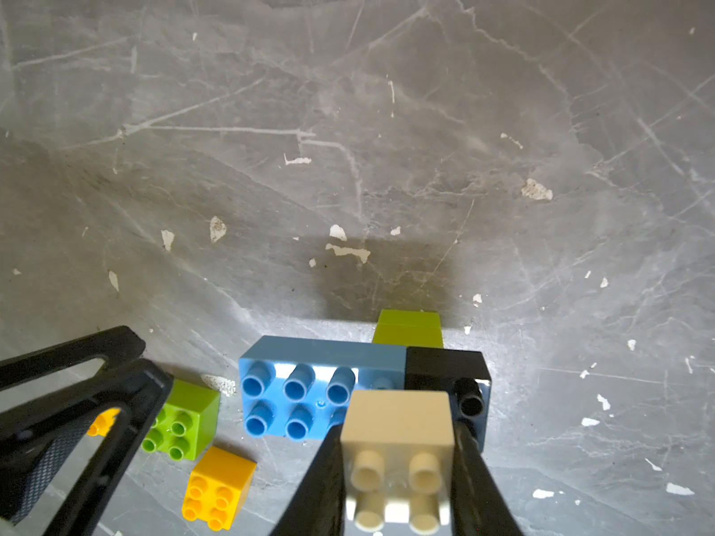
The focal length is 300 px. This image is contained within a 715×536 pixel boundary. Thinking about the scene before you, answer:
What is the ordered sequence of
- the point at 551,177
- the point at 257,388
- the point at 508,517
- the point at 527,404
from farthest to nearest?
the point at 527,404 > the point at 551,177 > the point at 257,388 > the point at 508,517

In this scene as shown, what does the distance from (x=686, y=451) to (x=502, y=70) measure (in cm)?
22.6

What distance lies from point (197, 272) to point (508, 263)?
0.570 feet

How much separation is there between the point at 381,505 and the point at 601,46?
7.51 inches

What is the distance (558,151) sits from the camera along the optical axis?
13.7 centimetres

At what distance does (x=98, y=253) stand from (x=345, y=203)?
0.148 meters

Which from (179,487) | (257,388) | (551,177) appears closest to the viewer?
(257,388)

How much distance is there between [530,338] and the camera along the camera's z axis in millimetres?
157

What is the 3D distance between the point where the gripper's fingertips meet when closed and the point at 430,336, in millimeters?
50

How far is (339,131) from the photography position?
0.154 m

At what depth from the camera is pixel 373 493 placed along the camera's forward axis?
0.080 m

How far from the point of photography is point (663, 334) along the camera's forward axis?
0.472 feet

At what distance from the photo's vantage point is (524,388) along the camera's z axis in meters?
0.164

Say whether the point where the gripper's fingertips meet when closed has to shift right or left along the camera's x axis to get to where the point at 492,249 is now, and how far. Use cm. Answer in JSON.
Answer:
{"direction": "right", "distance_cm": 5.9}

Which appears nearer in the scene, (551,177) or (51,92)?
(551,177)

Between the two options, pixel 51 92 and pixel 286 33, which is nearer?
pixel 286 33

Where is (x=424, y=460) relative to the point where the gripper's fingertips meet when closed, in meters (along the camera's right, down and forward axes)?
(0.005, -0.005, -0.018)

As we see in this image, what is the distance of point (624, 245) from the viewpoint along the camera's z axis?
0.456 ft

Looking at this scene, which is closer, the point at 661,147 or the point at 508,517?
the point at 508,517

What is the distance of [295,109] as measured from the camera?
156mm

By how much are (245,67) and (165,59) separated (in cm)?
4.1

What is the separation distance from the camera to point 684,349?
0.470ft

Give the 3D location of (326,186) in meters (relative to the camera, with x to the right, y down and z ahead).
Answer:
(-0.015, -0.040, 0.161)

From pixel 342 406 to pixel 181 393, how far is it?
0.126m

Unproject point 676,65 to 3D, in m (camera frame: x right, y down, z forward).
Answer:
(0.145, -0.086, 0.121)

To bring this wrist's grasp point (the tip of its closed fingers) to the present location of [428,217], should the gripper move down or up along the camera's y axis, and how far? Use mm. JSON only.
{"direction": "up", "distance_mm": 76}

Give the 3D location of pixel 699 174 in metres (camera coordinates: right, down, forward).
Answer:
(0.165, -0.042, 0.127)
